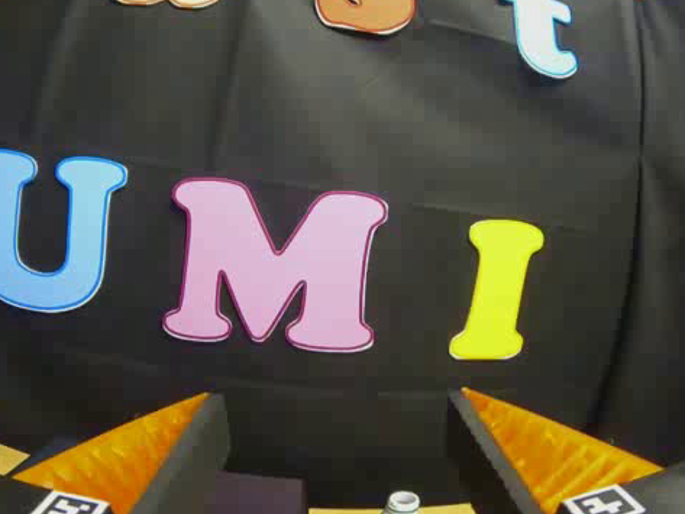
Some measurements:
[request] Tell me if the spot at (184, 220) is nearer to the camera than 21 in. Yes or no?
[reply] no
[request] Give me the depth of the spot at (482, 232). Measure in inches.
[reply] about 33.6 in
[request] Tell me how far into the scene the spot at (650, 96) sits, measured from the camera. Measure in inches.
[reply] about 36.3 in
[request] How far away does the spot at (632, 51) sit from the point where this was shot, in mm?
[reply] about 919 mm
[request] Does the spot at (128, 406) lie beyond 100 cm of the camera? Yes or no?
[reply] no
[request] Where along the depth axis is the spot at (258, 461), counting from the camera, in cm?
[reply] about 80.0 cm
